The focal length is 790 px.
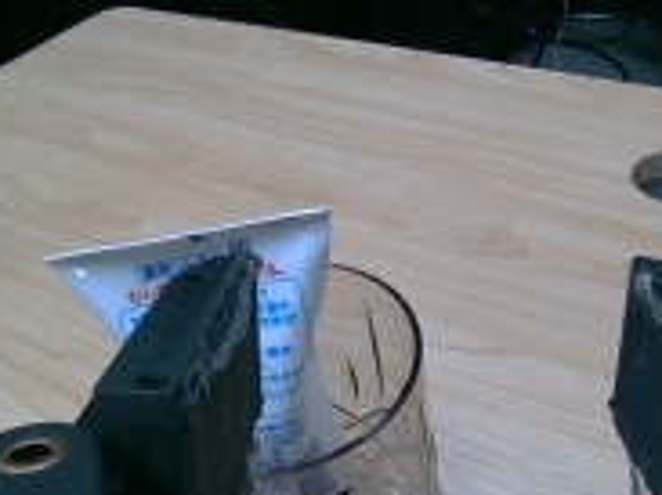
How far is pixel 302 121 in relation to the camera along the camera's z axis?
0.517 metres

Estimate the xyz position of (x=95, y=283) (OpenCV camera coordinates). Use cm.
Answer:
(-5.0, 0.8, 17.0)

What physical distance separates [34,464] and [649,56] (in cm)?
193.8

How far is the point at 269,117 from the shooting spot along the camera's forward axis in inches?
20.91

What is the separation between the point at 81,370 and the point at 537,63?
66.07 inches

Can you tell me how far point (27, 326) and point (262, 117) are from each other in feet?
0.691

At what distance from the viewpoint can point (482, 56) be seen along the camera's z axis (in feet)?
5.867

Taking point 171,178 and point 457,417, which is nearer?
point 457,417

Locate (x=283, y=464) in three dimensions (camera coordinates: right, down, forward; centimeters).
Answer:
(-1.1, 5.2, 18.7)

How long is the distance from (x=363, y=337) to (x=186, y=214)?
23.8 cm

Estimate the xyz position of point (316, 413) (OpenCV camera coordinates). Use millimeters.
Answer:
(-3, 40, 187)

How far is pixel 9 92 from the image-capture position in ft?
2.098

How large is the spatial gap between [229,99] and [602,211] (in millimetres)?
280

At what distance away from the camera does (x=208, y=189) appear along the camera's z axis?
1.552 feet

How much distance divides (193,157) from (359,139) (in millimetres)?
107

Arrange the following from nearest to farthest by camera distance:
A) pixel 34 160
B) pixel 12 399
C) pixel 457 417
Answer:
pixel 457 417 → pixel 12 399 → pixel 34 160

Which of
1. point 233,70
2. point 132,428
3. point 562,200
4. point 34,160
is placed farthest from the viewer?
point 233,70

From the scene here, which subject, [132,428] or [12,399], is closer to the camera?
[132,428]

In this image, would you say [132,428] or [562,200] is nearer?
[132,428]

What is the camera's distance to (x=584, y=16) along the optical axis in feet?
6.443

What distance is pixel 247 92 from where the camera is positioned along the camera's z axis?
0.565m

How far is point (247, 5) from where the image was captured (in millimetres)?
1685

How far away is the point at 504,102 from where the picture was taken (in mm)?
490
